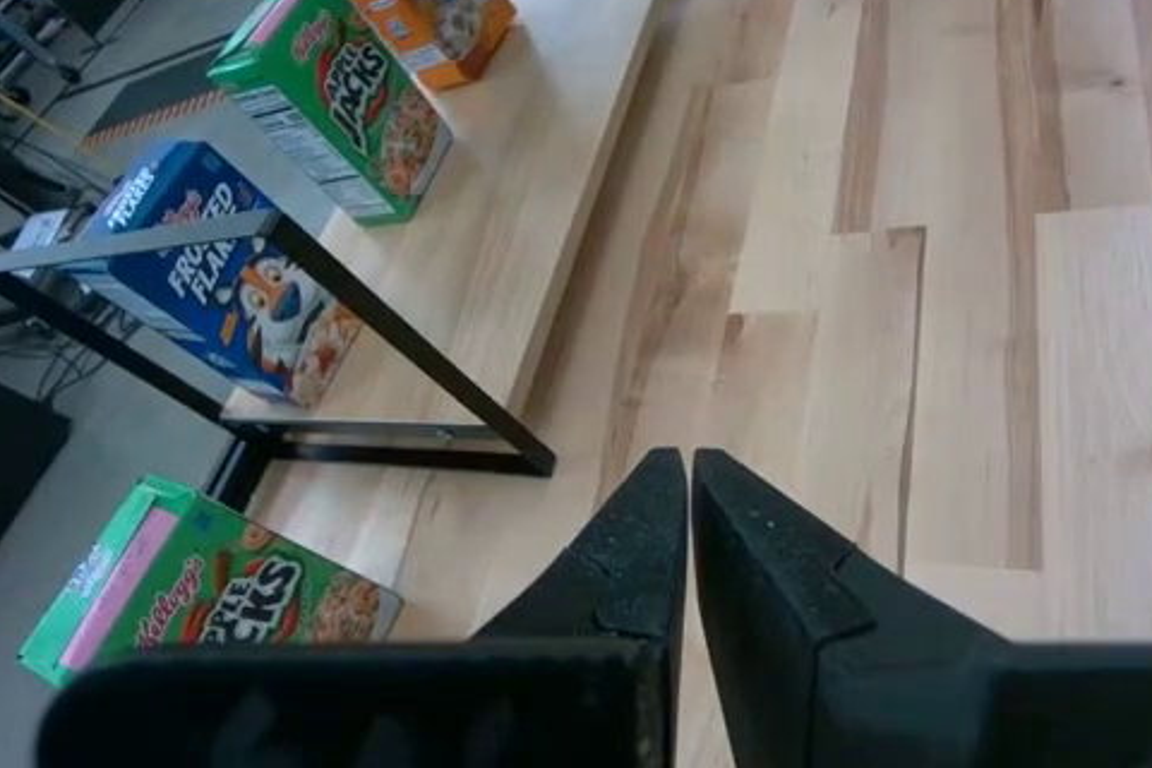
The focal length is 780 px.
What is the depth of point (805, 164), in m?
0.404
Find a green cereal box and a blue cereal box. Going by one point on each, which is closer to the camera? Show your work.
Green cereal box: at (313, 78), depth: about 39.6 cm
Blue cereal box: at (222, 294), depth: about 35.0 cm
Depths: 35.0 < 39.6
Closer to the camera: blue cereal box
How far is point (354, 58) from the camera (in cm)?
41.7
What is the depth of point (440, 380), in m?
0.300
